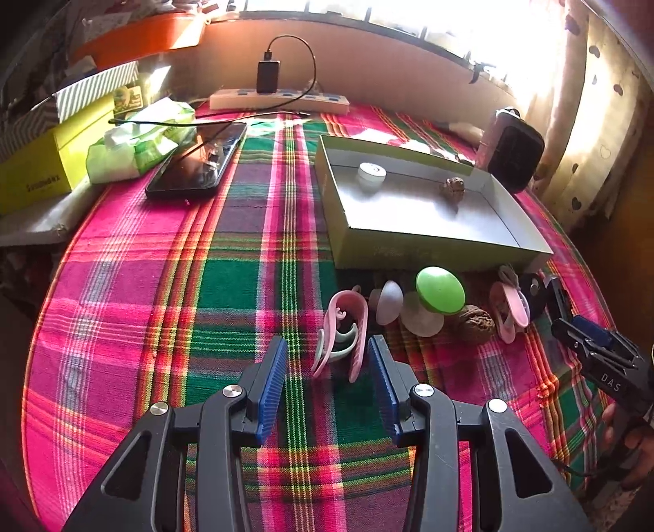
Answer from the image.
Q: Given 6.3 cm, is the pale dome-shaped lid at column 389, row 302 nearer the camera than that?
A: No
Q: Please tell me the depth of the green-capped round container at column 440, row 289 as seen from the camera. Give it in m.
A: 0.133
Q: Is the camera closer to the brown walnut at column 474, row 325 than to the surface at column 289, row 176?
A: Yes
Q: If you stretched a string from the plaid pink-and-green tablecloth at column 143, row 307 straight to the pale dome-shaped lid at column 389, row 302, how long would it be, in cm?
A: 14.9
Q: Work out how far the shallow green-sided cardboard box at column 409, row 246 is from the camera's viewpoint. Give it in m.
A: 0.154
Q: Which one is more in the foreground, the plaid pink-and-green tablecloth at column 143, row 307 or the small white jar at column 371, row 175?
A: plaid pink-and-green tablecloth
